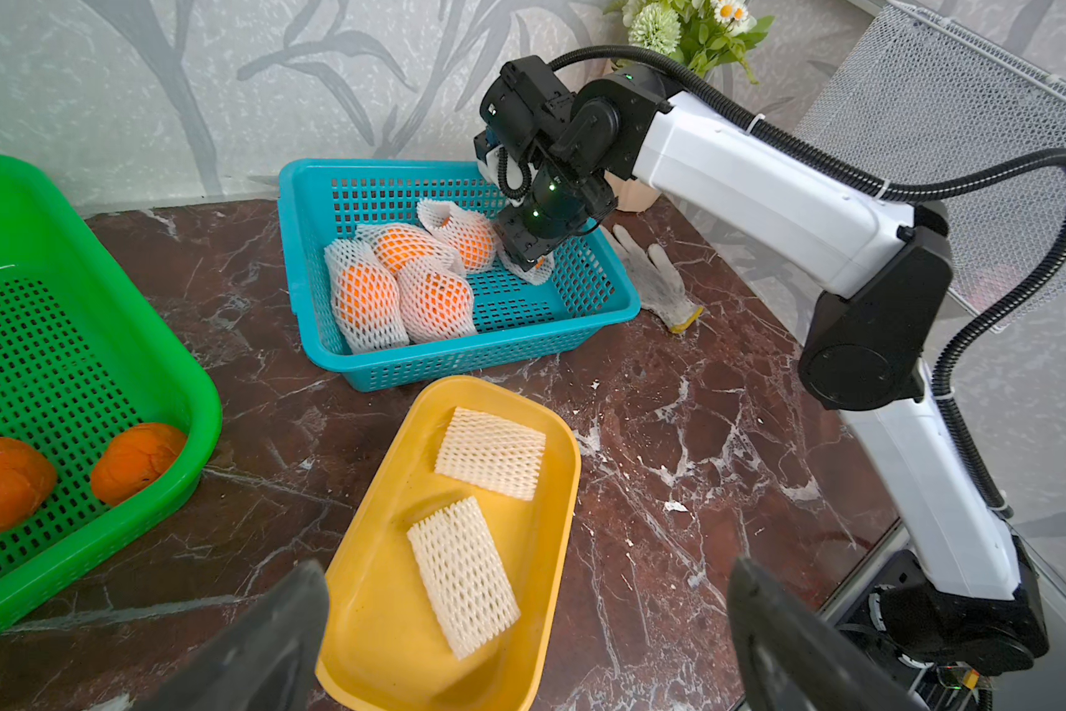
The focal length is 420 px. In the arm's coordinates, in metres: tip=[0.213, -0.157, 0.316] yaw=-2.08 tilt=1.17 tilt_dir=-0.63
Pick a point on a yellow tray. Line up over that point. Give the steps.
Yellow tray: pixel (388, 670)
Spot straight below the gripper: (416, 671)
Offset right in the picture: about -0.021 m
Offset up in the picture: about 0.001 m
Picture right, in the arm's axes = (cos(yaw), sin(yaw)) = (cos(-2.08), sin(-2.08)) = (-0.487, -0.873)
Picture up, in the arm's axes = (-sin(yaw), cos(yaw)) = (0.873, -0.487)
Move = offset right * picture right + offset up * picture up = -0.021 * (-0.487, -0.873) + 0.001 * (0.873, -0.487) = (0.011, 0.018) m
New position = tip + move = (0.213, -0.157) + (0.011, 0.018) = (0.224, -0.139) m
Length of the move = sqrt(0.011^2 + 0.018^2) = 0.021 m
Lined up to begin with (within 0.02 m)? 0.021 >= 0.02, so no
